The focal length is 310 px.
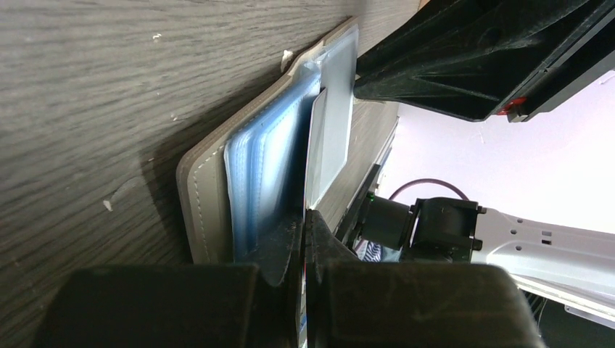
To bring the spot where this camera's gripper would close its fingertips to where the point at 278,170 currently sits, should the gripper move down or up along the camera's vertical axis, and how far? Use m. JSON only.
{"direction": "up", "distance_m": 0.020}

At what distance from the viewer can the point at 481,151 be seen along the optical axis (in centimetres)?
62.9

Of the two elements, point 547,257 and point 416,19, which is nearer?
point 416,19

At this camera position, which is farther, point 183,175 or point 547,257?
point 547,257

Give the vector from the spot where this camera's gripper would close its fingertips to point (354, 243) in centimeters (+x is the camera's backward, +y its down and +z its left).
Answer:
(-26.1, 7.0, -6.4)

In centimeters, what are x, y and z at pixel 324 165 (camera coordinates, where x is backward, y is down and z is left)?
(-18.1, -0.6, -1.0)

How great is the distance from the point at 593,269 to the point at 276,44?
0.373m

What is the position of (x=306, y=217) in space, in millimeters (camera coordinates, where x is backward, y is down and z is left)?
(-127, 17, 0)

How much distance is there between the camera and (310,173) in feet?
0.514

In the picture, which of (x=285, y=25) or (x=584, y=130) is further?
(x=584, y=130)

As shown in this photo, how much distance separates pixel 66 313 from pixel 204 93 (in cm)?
6.4

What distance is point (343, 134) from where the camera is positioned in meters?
0.200

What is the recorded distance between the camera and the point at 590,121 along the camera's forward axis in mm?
530

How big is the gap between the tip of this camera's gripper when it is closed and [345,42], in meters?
0.093

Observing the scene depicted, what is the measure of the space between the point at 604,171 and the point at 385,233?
0.465 meters

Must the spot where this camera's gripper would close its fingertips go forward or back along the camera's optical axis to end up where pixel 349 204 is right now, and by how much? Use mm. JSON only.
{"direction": "forward", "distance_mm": 231}

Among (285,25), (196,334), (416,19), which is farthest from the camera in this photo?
(416,19)

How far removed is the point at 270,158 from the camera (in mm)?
108

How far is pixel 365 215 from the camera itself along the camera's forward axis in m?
0.403

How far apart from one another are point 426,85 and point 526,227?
0.261m

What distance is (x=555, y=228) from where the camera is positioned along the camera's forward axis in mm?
333

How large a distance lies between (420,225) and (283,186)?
300mm

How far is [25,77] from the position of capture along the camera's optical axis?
46mm

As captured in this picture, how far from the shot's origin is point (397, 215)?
399mm

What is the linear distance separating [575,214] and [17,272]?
79.1 cm

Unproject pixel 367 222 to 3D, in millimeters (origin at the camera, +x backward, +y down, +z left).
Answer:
(-404, 59, -77)

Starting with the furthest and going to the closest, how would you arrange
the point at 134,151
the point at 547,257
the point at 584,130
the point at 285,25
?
1. the point at 584,130
2. the point at 547,257
3. the point at 285,25
4. the point at 134,151
